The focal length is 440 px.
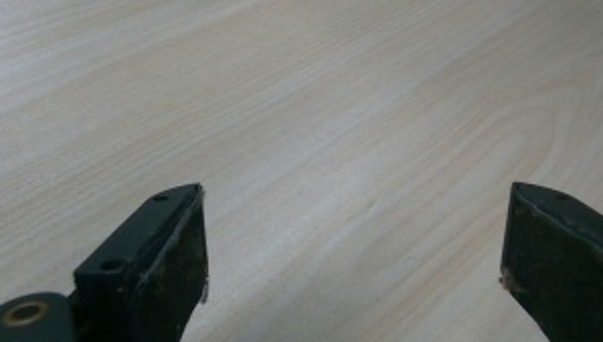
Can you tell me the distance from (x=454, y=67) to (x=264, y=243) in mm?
127

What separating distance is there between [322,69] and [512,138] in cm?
8.7

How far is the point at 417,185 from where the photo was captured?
0.538 feet

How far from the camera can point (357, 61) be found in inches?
7.74

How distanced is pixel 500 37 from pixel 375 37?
0.230 ft

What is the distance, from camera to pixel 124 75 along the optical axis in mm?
173

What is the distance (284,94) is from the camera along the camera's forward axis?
0.589 feet

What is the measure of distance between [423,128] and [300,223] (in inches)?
2.75

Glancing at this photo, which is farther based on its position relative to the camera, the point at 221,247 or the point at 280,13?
the point at 280,13

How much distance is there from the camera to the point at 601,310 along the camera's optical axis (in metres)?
0.066

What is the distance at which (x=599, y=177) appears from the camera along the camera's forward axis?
0.588 feet

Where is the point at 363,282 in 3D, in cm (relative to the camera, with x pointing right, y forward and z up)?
(2.0, 14.0, -3.6)

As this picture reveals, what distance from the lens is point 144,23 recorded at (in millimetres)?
191

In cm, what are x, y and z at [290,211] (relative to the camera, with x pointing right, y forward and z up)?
(-0.4, 15.0, -1.4)

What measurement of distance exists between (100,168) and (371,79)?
113 mm

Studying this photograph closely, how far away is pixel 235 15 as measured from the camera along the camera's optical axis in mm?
202

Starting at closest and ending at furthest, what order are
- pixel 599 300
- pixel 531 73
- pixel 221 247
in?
pixel 599 300
pixel 221 247
pixel 531 73

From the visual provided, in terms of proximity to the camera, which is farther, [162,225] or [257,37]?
[257,37]

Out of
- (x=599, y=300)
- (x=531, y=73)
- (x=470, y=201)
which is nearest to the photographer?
(x=599, y=300)

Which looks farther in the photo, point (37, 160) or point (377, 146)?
point (377, 146)

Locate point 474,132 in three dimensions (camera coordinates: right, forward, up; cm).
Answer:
(7.3, 18.3, 1.6)

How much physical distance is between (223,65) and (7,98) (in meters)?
0.078

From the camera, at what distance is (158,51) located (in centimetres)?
18.3
